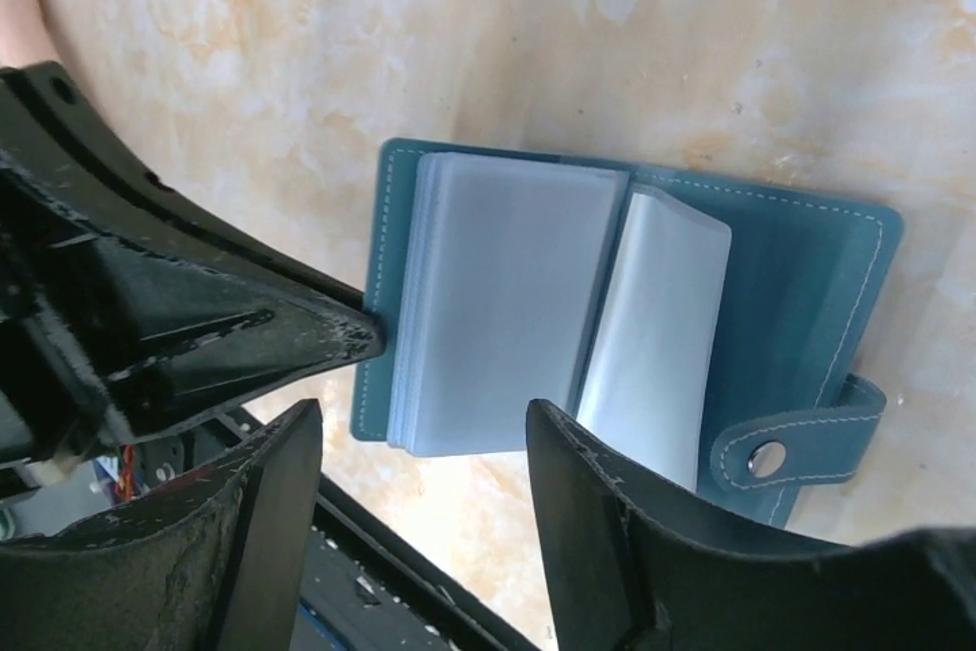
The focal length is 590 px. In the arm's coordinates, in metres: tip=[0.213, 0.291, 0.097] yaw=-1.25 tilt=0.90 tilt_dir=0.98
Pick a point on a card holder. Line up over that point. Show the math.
Card holder: pixel (812, 243)
Where the gripper would land: (510, 374)
Offset right in the picture ≈ 0.073 m
Offset up in the picture ≈ 0.042 m
Picture right, in the arm's axes = (cos(yaw), sin(yaw)) = (cos(-1.25), sin(-1.25)) = (0.315, -0.949)
Picture up, in the arm's axes = (-sin(yaw), cos(yaw)) = (0.949, 0.315)
Move = offset right × picture right + offset up × picture up = 0.073 × (0.315, -0.949) + 0.042 × (0.949, 0.315) = (0.063, -0.056) m
Goal = tip + move = (0.213, 0.291) + (0.063, -0.056) = (0.276, 0.235) m
Length of the move = √(0.063² + (-0.056)²) = 0.084 m
Lined up before moving (within 0.02 m)? 0.084 ≥ 0.02, so no
